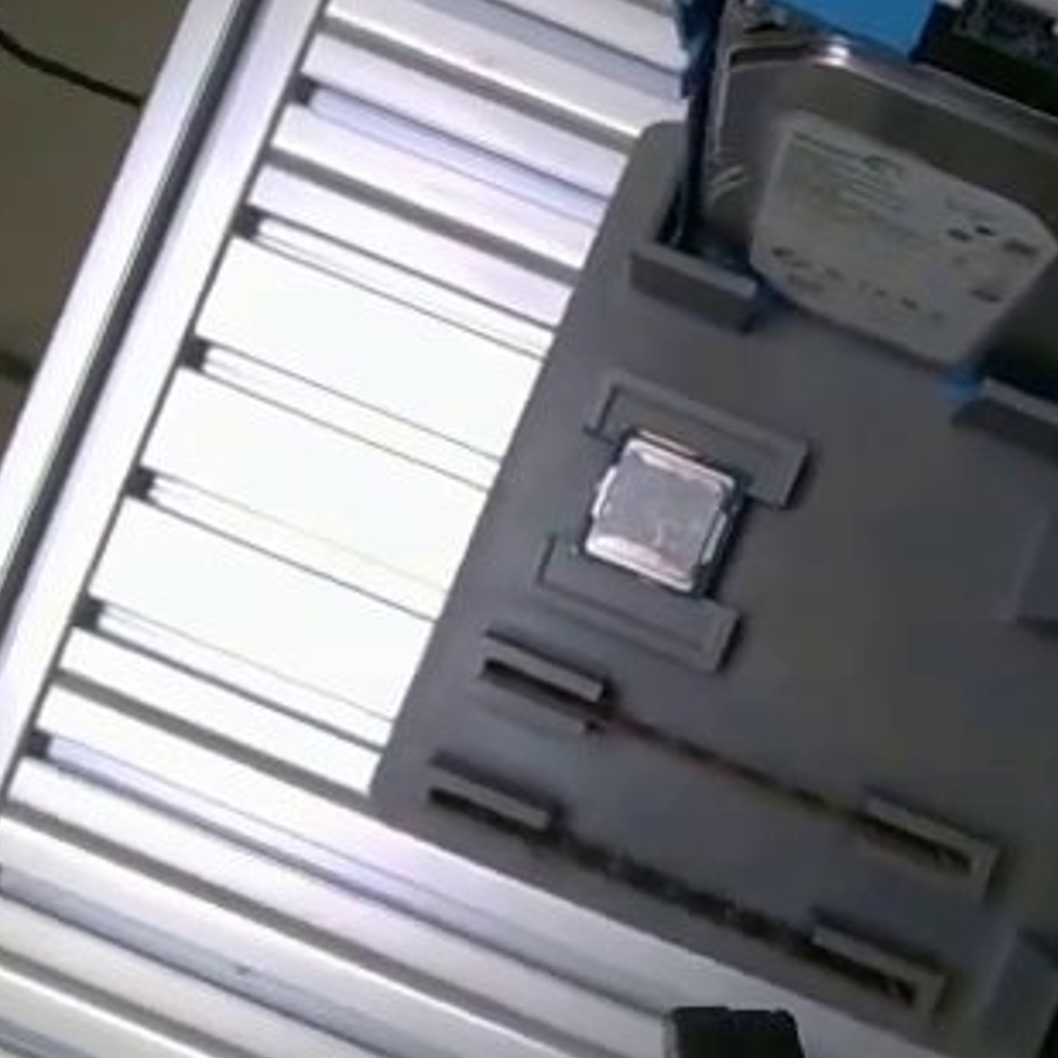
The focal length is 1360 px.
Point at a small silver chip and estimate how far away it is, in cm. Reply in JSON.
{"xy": [659, 518], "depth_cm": 35.5}
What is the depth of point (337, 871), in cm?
37.6
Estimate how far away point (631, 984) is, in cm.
37.3
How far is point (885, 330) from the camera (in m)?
0.348
